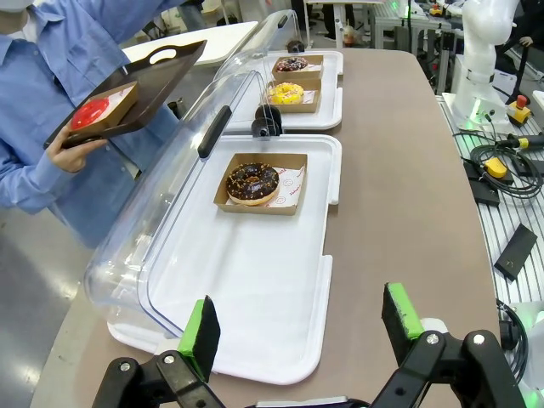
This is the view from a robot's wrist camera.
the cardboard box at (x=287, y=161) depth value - 56.5 cm
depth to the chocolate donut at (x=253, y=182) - 52.6 cm
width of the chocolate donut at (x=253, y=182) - 9.0 cm
